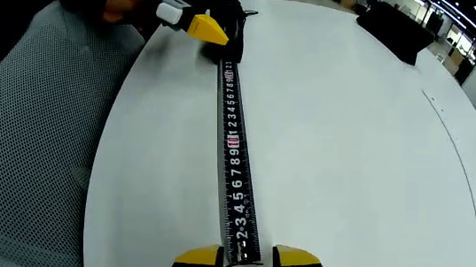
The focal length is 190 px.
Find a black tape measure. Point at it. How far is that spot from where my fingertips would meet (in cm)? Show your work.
Where the fingertips would meet: pixel (247, 244), depth ≈ 12.5 cm
Black tape measure: pixel (236, 191), depth ≈ 14.0 cm
Forward = object depth - fingertip depth = 14.0 - 12.5 = 1.5 cm
Right of the fingertips ≈ -0.8 cm
Down from the fingertips ≈ -3.7 cm
Distance = √(forward² + right² + down²) = √(1.5² + (-0.8)² + (-3.7)²) = 4.1 cm
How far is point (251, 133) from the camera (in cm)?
18.2
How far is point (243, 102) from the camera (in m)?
0.20
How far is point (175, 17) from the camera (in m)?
0.17
